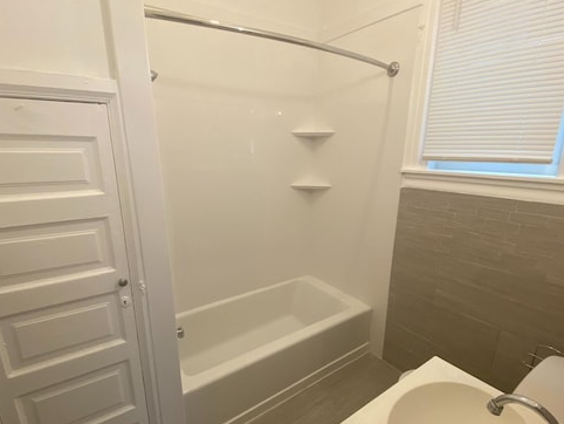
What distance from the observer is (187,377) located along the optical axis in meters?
1.47

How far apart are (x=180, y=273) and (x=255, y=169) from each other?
919mm

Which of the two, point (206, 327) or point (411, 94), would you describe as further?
point (206, 327)

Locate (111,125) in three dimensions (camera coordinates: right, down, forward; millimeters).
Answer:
(-558, -275, 1004)

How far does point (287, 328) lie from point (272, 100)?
1791 mm

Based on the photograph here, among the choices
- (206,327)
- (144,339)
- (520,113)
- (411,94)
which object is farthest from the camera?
(206,327)

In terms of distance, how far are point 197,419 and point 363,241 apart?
1.51m

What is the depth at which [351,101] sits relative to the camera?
217cm

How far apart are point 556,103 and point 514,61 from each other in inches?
10.5

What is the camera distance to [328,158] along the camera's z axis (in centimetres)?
239

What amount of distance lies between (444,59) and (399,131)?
15.9 inches

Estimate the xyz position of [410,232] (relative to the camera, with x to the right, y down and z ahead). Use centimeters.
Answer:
(78, 14, 187)

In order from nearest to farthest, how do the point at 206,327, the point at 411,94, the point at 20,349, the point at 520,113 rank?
the point at 20,349, the point at 520,113, the point at 411,94, the point at 206,327

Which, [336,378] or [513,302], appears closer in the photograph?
[513,302]

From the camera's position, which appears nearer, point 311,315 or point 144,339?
point 144,339

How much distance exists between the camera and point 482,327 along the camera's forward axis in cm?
159

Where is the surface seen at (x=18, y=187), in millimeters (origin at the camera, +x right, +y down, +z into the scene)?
(-798, -68, 903)

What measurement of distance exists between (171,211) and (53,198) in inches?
39.7

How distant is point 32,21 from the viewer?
0.88m

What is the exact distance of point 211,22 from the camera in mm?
1325

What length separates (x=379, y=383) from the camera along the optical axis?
1.93 metres

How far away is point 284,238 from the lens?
2.53 metres

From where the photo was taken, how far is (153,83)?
1.79 metres
